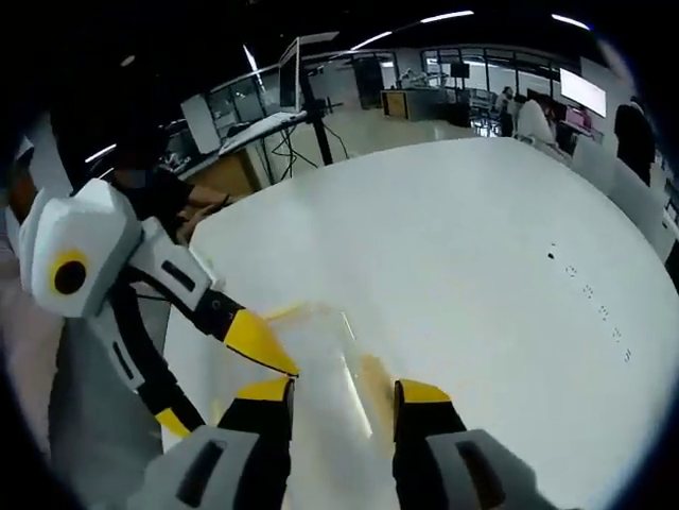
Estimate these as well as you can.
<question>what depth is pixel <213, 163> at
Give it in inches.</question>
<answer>roughly 53.8 inches</answer>
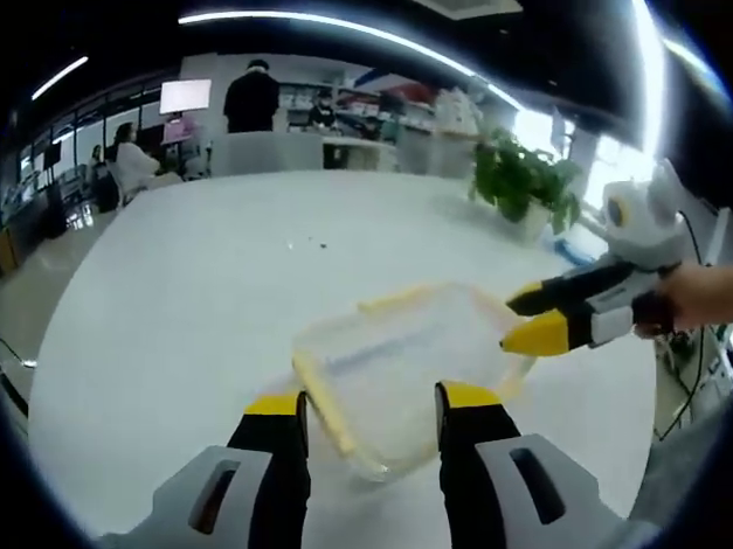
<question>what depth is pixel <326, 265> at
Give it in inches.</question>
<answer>roughly 14.4 inches</answer>
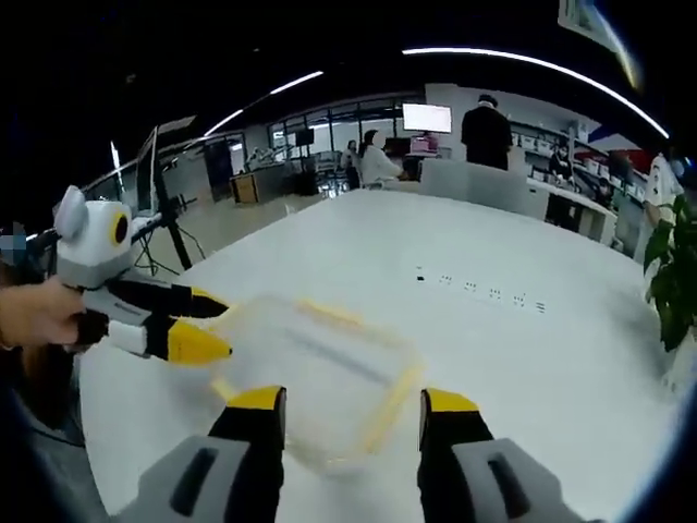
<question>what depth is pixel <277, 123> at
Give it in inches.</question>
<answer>roughly 190.9 inches</answer>
